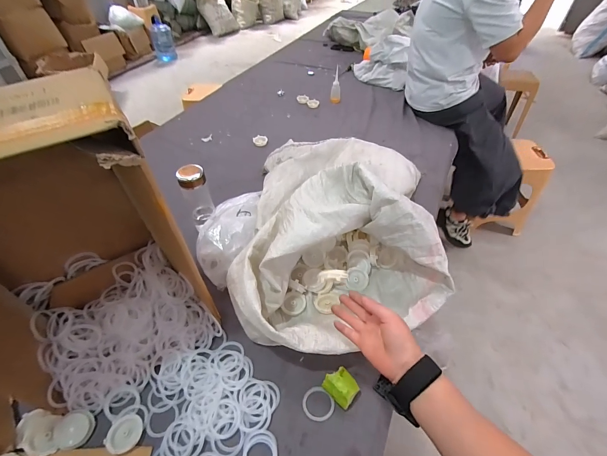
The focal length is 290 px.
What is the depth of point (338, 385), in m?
0.533
